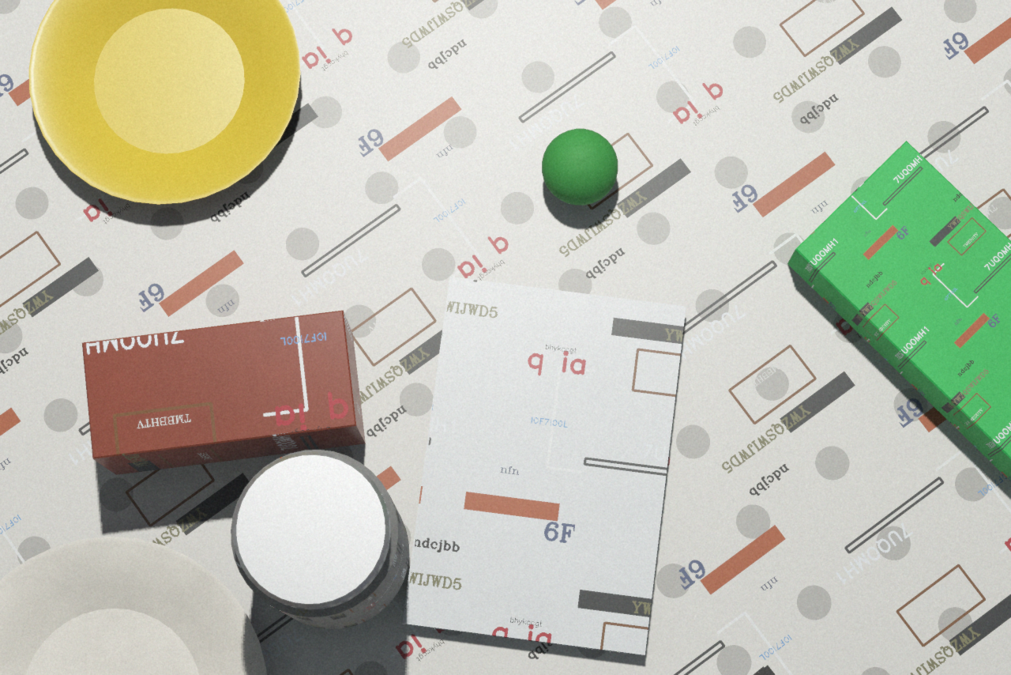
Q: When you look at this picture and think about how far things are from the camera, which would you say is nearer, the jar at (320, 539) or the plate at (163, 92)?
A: the jar
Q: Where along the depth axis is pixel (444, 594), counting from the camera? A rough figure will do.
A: around 4 ft
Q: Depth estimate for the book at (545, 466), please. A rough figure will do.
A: around 4 ft
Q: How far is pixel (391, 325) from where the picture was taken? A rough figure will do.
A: around 4 ft
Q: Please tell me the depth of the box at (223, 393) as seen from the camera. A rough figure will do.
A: around 4 ft
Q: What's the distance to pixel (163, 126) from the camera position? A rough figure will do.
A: around 4 ft
